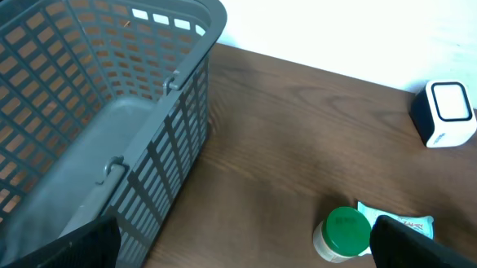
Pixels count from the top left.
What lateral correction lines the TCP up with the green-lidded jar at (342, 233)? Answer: right by 140 mm
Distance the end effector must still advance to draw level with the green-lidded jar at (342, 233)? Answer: 204 mm
